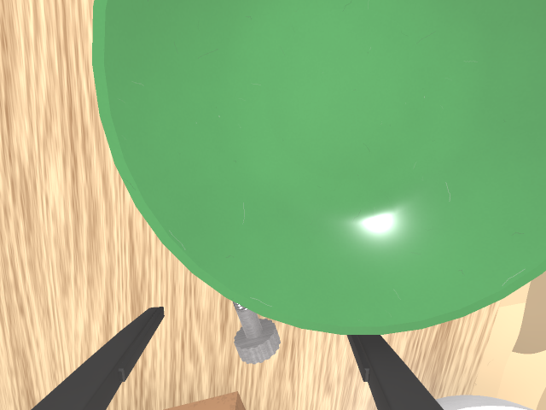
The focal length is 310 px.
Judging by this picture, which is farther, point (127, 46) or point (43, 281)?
point (43, 281)

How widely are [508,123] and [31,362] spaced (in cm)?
23.0

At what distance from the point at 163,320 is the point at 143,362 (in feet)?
0.087

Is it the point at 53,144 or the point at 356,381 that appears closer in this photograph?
the point at 53,144

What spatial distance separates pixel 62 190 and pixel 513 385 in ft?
0.762

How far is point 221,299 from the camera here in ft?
0.467

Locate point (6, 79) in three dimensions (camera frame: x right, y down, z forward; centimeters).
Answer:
(-10.3, -4.8, 11.9)

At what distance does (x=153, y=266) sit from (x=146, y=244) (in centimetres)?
1.1

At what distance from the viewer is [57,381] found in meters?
0.156

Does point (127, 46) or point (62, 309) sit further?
point (62, 309)

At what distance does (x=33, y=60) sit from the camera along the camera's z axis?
4.61 inches

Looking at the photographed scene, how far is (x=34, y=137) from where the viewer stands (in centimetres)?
12.5

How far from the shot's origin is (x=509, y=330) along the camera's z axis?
148mm

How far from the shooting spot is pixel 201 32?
99mm

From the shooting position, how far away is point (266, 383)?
154 mm

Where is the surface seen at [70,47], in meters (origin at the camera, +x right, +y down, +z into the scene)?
(-0.076, -0.059, 0.116)

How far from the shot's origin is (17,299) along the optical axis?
0.472 feet
